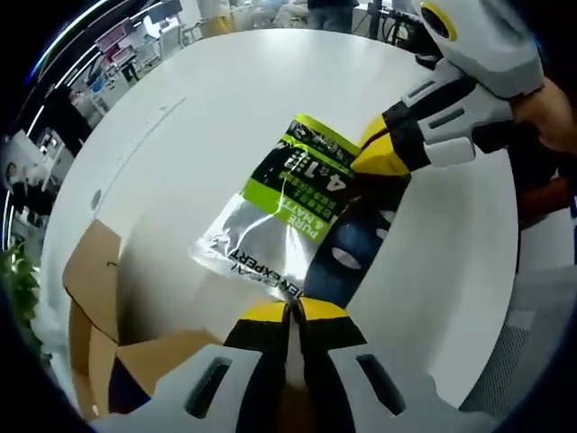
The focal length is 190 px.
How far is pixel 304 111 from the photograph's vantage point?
197 millimetres

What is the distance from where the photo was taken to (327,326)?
7.2 cm

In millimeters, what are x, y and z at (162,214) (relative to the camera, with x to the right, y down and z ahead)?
(-140, -1, 166)

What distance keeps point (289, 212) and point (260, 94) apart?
187 millimetres

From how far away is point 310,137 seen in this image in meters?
0.16

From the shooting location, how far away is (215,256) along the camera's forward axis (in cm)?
12.4

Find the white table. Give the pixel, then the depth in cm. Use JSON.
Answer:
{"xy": [216, 99], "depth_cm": 23.2}

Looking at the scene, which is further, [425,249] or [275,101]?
[275,101]

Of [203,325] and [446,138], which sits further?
[203,325]

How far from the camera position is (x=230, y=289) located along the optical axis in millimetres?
133

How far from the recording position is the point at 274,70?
24.9cm

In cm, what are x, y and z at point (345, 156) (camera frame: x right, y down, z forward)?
(4.3, -5.0, 15.3)

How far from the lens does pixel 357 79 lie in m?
0.22

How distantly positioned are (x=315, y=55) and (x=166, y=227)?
37.3 cm

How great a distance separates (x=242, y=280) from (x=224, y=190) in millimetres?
83

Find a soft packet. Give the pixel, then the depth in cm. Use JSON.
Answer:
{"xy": [287, 206], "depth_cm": 14.5}

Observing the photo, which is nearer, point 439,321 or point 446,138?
point 446,138

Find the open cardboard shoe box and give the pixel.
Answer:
(90, 271)

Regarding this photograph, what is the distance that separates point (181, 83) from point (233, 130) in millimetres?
284

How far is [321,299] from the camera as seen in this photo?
0.12 meters
